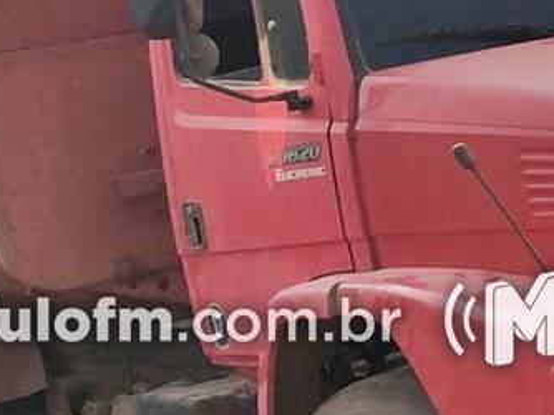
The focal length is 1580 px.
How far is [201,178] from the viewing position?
5220mm

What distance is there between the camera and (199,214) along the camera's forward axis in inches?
208

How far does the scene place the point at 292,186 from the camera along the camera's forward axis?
4.80 meters

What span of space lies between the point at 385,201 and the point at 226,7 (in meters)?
0.89

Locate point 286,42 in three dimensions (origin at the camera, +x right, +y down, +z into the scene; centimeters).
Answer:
(3, -49, 476)

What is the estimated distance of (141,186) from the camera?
6027 mm

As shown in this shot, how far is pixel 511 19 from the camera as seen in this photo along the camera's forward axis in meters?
4.48

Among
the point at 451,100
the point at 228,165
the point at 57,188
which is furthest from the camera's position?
the point at 57,188

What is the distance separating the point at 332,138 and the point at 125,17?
5.75 ft

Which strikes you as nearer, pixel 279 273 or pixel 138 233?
pixel 279 273

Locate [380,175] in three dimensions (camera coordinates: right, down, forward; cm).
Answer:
(29, -9, 449)

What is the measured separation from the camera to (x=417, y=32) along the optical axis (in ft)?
14.8

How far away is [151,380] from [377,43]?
8.07ft

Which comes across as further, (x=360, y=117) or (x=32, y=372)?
(x=32, y=372)

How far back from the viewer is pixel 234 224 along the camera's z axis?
16.8ft

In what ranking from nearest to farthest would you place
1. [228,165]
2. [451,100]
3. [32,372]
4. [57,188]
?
[451,100] → [228,165] → [57,188] → [32,372]

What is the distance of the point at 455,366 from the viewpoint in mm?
4050

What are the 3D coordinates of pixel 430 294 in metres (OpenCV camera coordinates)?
(0.40, 0.23, 4.14)

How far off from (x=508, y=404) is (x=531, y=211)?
52cm

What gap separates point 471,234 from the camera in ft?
14.1

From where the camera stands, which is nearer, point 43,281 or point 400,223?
point 400,223

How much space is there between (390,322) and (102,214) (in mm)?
2064

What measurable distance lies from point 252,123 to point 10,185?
1.43m
